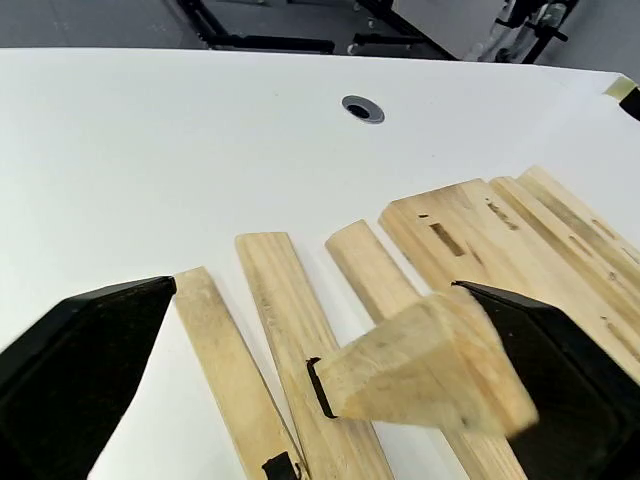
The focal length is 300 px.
How far is the spot at pixel (362, 437) from the spot at pixel (627, 294) in millimeters? Reply in plain English. The distance is about 313 mm.
Depth to the spot at pixel (233, 445), please. Use millimeters. Reply in plain English. It's about 149 mm away.
Along the viewing direction, how far away is the spot at pixel (362, 437) in millimeters? Reply in plain English. About 158 mm.
